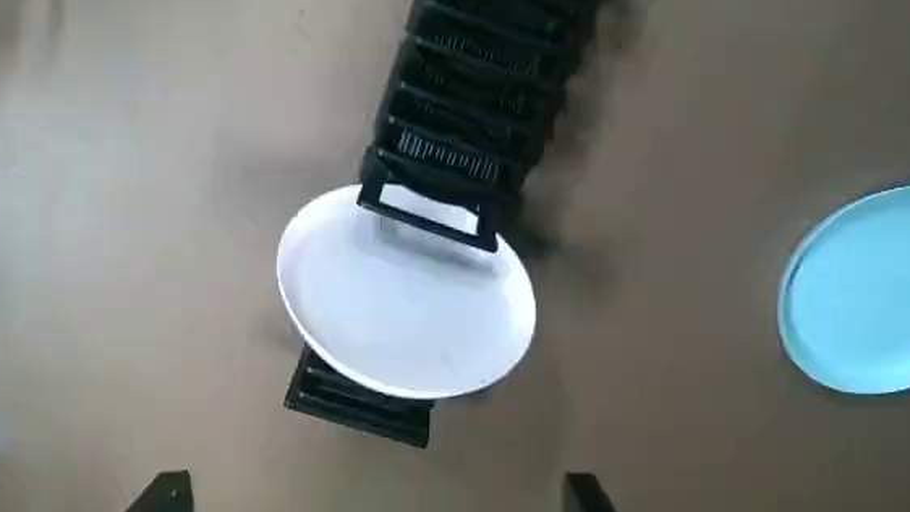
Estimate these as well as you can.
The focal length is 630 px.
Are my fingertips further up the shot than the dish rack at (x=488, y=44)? No.
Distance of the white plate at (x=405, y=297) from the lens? 0.453 m.
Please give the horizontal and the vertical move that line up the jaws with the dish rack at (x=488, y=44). Right by 0.057 m and up by 0.170 m.
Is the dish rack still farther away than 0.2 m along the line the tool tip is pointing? Yes.
